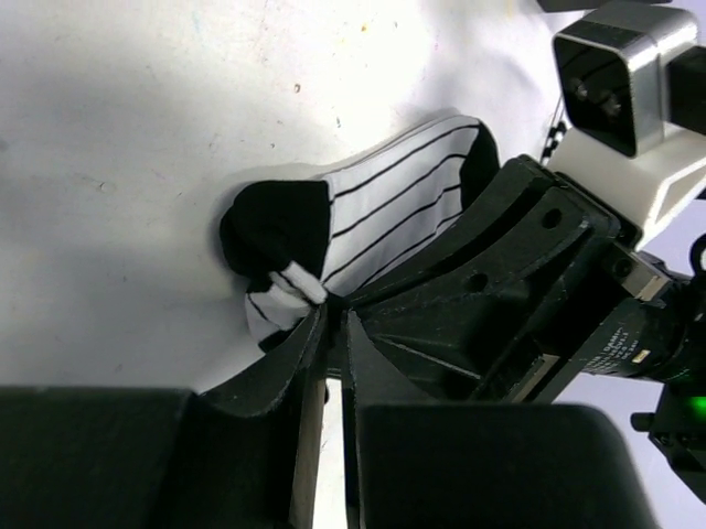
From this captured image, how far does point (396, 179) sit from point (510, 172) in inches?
2.14

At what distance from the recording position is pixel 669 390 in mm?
218

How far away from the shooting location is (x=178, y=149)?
12.7 centimetres

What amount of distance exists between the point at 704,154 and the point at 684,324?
0.263ft

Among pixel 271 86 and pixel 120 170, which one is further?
pixel 271 86

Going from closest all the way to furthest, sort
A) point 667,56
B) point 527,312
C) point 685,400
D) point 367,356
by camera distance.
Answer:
1. point 367,356
2. point 667,56
3. point 527,312
4. point 685,400

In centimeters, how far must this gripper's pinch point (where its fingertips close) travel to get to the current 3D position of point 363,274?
6.2

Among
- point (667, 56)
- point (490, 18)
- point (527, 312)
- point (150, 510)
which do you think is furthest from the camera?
point (490, 18)

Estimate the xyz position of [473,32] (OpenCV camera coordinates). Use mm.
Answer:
(68, -131, 239)

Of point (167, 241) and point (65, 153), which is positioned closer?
point (65, 153)

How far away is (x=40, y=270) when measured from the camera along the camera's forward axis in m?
0.108

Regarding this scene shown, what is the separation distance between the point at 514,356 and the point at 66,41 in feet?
0.550

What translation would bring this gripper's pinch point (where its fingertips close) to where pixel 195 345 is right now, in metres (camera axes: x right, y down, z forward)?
(-0.049, 0.010, 0.002)

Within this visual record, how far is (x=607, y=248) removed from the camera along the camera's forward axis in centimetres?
14.4

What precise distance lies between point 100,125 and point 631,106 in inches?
6.15

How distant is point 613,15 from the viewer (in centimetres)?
14.1

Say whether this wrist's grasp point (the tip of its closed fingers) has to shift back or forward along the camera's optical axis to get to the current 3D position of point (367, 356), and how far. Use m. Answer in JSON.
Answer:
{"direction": "back", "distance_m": 0.049}

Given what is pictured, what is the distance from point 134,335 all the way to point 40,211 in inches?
1.78

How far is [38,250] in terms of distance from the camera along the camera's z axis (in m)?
0.106

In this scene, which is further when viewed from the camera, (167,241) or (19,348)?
(167,241)

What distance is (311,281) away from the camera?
0.161 meters

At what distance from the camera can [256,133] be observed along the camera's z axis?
0.147 metres

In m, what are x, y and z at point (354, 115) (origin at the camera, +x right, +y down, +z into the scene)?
(0.001, -0.064, 0.182)

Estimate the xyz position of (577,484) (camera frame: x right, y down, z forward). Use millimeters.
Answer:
(16, 15, 30)

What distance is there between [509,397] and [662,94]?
4.51 inches

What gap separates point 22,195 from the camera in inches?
3.96

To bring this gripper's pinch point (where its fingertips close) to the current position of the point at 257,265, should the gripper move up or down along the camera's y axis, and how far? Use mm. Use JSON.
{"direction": "up", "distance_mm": 18}
